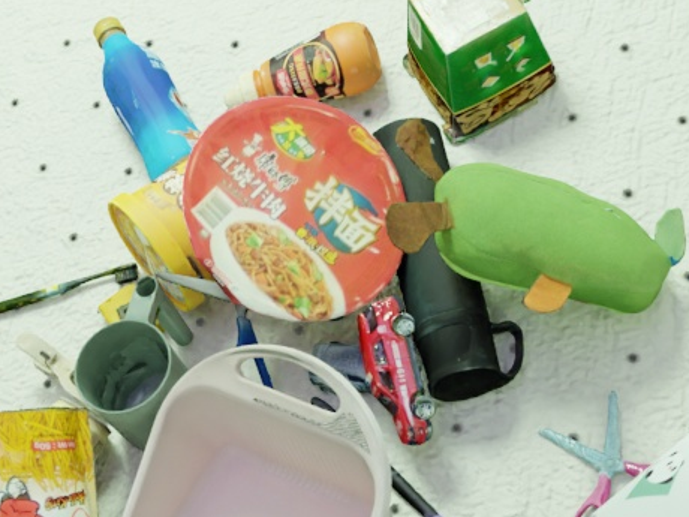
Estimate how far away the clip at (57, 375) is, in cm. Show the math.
Endpoints: (18, 338), (87, 408)
Real size ≈ 8.7 cm
Size in pixels = √((87 − 18)² + (408 − 338)²) = 98 px
Focal length ≈ 1370 px
Depth = focal length × real size / size in pixels = 1370 × 8.7 / 98 = 121.6 cm
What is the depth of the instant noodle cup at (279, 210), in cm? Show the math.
Endpoints: (291, 96), (291, 321)
Real size ≈ 18.4 cm
Size in pixels = 321 − 96 = 225 px
Depth = focal length × real size / size in pixels = 1370 × 18.4 / 225 = 112.0 cm
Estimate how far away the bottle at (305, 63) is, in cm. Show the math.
Endpoints: (226, 105), (376, 45)
Real size ≈ 15.0 cm
Size in pixels = √((376 − 226)² + (105 − 45)²) = 162 px
Depth = focal length × real size / size in pixels = 1370 × 15.0 / 162 = 126.9 cm
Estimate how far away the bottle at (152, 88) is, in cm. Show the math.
Endpoints: (102, 19), (178, 165)
Real size ≈ 15.7 cm
Size in pixels = √((178 − 102)² + (165 − 19)²) = 165 px
Depth = focal length × real size / size in pixels = 1370 × 15.7 / 165 = 130.4 cm
